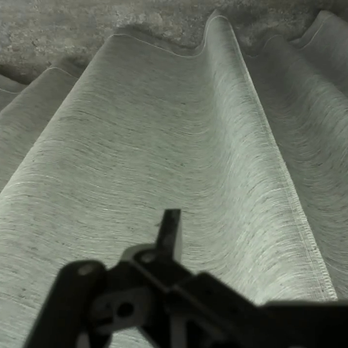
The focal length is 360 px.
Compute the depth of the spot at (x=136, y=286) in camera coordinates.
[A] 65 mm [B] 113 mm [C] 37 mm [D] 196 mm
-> [B] 113 mm
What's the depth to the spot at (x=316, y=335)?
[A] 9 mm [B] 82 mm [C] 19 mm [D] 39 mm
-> [B] 82 mm
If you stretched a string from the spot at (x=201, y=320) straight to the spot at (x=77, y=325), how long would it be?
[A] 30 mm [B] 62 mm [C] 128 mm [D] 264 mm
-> [A] 30 mm
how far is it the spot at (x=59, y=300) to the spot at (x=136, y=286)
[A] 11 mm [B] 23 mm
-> [B] 23 mm
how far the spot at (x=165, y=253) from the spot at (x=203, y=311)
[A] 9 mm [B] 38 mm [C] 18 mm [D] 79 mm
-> [B] 38 mm
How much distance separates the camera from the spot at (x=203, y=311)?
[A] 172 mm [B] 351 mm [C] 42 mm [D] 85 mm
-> [D] 85 mm
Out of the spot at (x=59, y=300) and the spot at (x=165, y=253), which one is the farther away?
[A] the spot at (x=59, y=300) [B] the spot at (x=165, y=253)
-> [B] the spot at (x=165, y=253)
